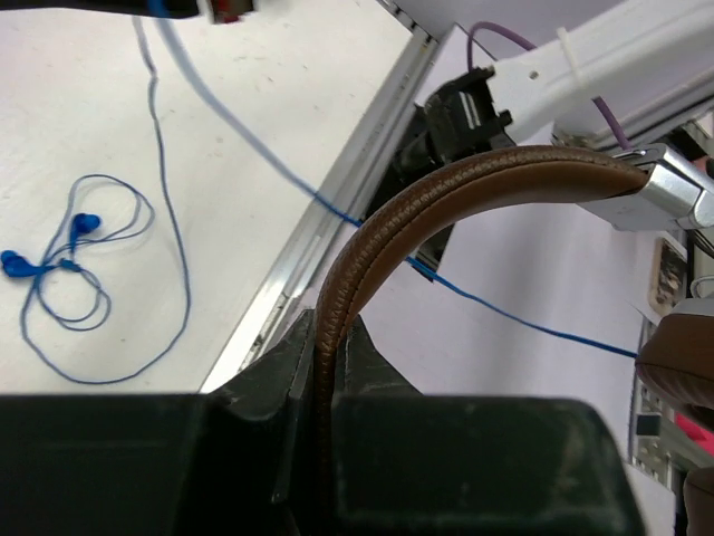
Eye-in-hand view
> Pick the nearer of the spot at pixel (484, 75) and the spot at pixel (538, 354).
The spot at pixel (484, 75)
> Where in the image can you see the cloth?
I can't tell, because I don't see any cloth.
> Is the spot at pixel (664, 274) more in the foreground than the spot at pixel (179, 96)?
Nope
